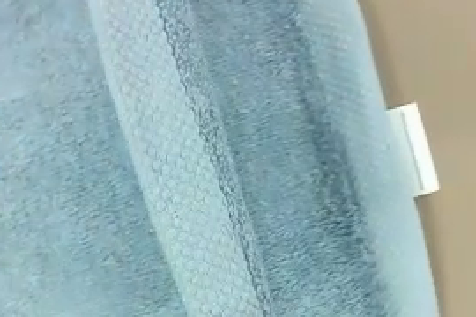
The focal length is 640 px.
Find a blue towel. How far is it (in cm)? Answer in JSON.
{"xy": [166, 205], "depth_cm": 18.4}
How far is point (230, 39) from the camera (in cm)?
20.3
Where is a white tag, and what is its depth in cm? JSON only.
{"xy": [413, 147], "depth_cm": 20.6}
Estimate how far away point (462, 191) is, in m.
0.208
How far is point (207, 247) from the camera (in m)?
0.182
